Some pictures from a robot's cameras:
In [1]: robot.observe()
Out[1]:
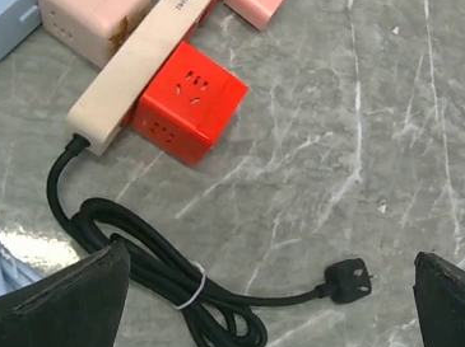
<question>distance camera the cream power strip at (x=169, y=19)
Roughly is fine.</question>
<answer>38 cm.</answer>
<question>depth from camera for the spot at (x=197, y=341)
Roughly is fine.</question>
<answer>37 cm.</answer>
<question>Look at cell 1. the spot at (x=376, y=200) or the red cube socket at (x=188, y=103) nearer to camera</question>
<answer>The red cube socket at (x=188, y=103).</answer>
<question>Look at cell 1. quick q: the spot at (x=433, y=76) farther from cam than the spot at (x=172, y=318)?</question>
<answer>Yes.</answer>
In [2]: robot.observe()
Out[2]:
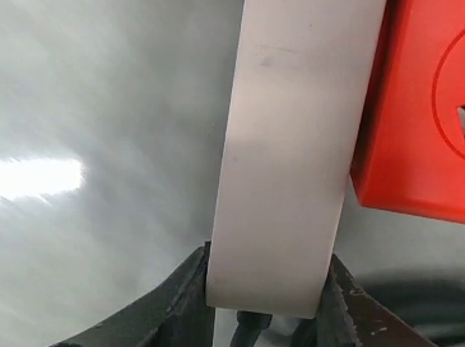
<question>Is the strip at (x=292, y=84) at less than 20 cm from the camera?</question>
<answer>Yes.</answer>
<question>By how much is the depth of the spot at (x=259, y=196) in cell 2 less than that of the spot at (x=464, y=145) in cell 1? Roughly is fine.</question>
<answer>40 cm.</answer>
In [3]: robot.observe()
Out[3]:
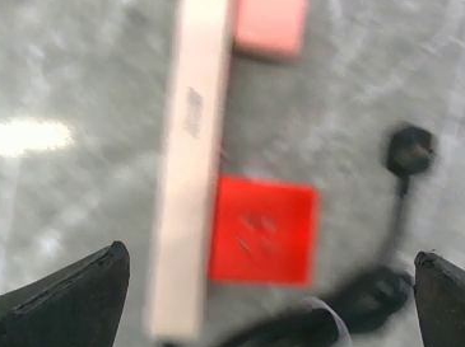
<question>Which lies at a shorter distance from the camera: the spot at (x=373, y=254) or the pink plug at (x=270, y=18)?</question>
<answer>The pink plug at (x=270, y=18).</answer>
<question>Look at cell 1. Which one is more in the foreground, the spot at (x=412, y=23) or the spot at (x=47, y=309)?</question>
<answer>The spot at (x=47, y=309).</answer>
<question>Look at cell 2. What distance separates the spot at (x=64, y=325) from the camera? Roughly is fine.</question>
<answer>18 cm.</answer>
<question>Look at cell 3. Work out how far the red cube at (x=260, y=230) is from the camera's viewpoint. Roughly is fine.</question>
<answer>28 cm.</answer>
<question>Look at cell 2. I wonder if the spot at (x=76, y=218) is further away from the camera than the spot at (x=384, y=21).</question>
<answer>Yes.</answer>
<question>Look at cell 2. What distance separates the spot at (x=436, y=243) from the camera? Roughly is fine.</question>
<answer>19 cm.</answer>
